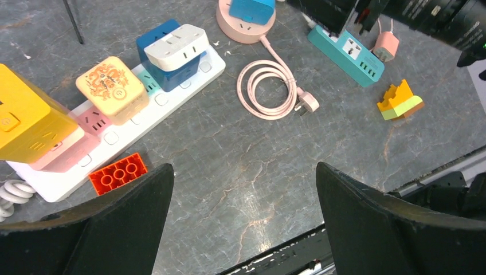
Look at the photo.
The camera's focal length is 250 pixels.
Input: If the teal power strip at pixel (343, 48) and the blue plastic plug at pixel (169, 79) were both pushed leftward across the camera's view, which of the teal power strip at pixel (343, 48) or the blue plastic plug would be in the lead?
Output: The blue plastic plug.
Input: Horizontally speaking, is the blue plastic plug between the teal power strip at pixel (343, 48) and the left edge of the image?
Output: Yes.
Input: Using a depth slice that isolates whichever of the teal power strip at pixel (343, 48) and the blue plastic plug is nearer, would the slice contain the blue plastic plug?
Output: Yes.
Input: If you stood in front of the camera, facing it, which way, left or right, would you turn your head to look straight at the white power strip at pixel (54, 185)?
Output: Right.
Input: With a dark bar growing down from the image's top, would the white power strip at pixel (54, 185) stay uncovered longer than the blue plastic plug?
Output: Yes.
